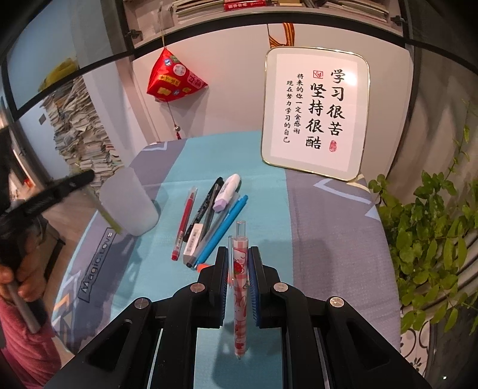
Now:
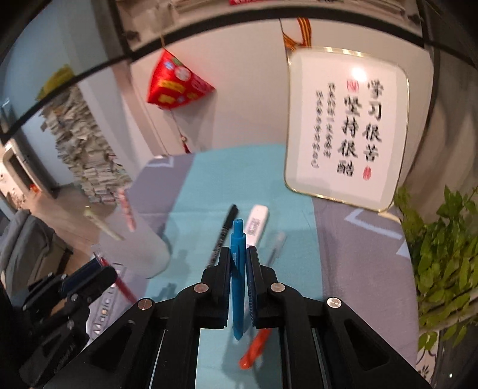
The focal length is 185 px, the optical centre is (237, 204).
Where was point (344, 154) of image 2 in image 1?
[311, 130]
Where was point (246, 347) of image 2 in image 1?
hidden
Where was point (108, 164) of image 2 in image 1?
[105, 155]
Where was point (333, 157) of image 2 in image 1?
[302, 133]
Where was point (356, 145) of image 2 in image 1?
[321, 122]
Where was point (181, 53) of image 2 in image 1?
[178, 51]
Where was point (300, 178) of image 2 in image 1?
[273, 152]
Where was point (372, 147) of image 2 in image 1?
[336, 124]
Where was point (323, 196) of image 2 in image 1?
[295, 167]
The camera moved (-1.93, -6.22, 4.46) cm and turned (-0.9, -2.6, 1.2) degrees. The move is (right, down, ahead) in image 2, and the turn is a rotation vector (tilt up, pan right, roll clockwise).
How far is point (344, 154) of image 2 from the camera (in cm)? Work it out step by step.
Same point in image 1: (311, 130)
Lens distortion: too large to triangulate
Depth ≈ 23.6 cm
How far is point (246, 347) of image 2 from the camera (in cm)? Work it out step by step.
Same point in image 1: hidden, so can't triangulate
Depth ≈ 16.7 cm
